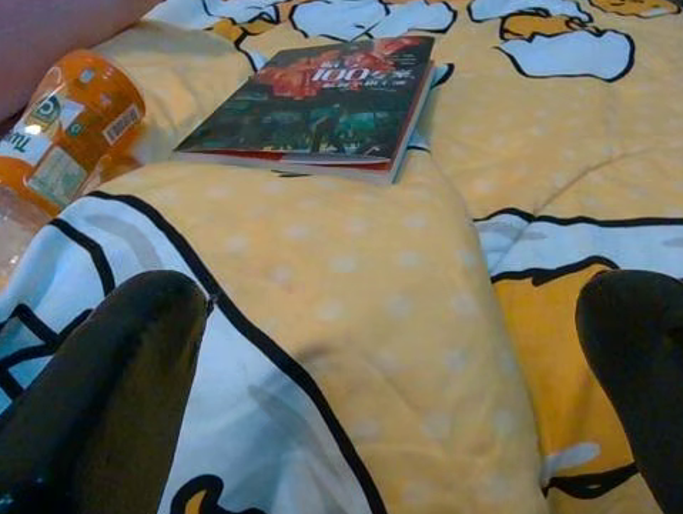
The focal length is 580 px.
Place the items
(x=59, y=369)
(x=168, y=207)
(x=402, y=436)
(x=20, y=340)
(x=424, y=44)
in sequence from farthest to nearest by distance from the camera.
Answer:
(x=424, y=44), (x=168, y=207), (x=20, y=340), (x=402, y=436), (x=59, y=369)

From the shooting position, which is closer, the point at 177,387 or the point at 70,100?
the point at 177,387

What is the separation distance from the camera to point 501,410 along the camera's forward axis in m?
0.23

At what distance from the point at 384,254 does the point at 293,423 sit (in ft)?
0.27

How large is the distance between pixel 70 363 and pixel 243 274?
192mm

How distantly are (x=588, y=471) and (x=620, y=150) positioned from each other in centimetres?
22.5

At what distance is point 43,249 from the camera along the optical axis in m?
0.29

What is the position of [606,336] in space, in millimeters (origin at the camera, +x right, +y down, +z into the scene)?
(44, 13, 95)

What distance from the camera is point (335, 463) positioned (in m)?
0.23

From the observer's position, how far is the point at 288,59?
0.49 metres

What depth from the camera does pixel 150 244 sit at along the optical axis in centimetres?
28.3

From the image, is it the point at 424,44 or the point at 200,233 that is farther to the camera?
the point at 424,44

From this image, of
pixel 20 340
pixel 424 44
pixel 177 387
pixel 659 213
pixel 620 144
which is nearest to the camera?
pixel 177 387

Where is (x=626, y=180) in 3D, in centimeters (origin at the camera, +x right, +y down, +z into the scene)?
(18.6, -4.9, 36.9)

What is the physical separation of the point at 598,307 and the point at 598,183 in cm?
30.2

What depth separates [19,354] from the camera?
0.26 meters

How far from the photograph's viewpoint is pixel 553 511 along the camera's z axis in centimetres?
27.8

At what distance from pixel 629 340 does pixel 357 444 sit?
0.511ft

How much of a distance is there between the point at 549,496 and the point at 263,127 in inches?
10.67

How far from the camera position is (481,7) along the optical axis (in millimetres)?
621

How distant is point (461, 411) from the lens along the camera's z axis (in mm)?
226

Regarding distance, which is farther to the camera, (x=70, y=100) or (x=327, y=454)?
(x=70, y=100)

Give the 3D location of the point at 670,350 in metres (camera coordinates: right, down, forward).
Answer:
(0.045, 0.013, 0.077)
